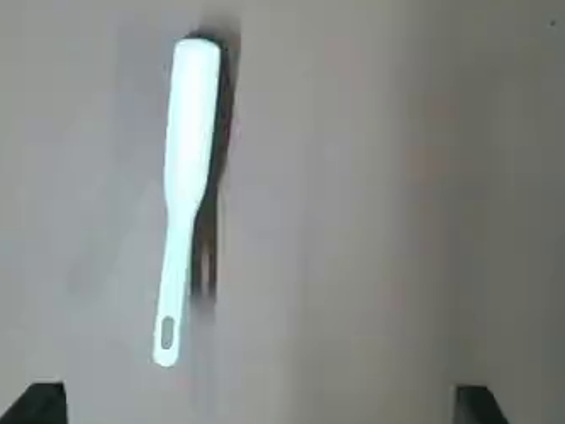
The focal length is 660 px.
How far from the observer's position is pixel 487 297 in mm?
629

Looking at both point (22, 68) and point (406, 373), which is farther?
point (406, 373)

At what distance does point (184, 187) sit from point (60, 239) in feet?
0.49

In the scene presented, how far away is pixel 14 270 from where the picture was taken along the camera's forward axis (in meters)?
0.65

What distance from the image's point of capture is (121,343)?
0.66m

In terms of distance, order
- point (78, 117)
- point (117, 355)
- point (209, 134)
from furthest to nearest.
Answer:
point (117, 355), point (78, 117), point (209, 134)

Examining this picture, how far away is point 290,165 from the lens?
61.3 centimetres

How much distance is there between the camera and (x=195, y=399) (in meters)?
0.66

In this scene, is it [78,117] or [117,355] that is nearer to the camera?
[78,117]

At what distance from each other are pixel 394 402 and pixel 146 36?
0.42 metres

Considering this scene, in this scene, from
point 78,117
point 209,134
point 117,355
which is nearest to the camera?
point 209,134

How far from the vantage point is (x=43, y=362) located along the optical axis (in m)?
0.66

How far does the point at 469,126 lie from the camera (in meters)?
0.60

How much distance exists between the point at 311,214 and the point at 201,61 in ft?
0.57

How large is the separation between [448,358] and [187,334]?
0.26 m

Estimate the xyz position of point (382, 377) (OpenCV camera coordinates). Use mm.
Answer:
(98, 161, 649)

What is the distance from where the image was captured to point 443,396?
650 mm

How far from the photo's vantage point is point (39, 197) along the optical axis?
2.070 ft

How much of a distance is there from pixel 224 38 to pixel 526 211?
1.060ft

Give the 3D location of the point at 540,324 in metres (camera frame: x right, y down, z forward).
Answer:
(0.248, 0.108, 0.632)

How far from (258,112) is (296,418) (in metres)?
0.30

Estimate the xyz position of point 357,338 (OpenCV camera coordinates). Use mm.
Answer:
(72, 122, 642)

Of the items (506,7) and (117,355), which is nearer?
(506,7)
